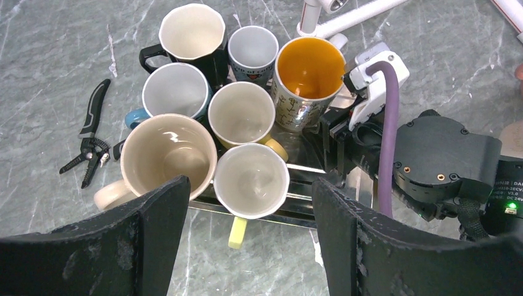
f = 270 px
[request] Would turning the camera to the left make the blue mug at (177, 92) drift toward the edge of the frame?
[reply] no
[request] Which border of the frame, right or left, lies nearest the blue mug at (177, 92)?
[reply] left
